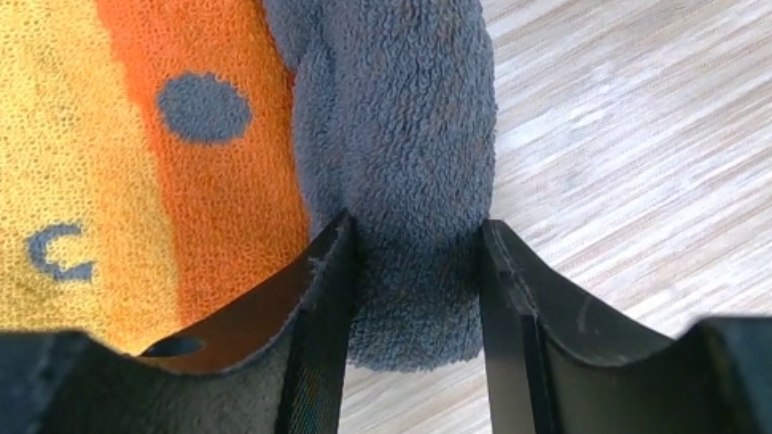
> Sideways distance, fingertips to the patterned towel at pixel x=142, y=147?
67mm to the left
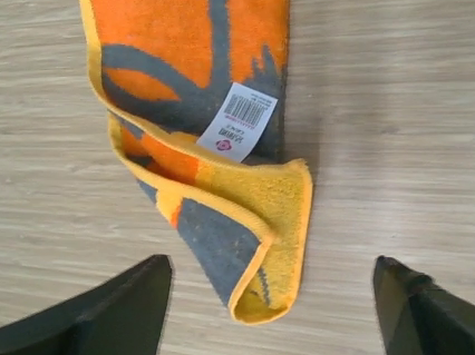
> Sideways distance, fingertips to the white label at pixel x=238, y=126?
22mm to the left
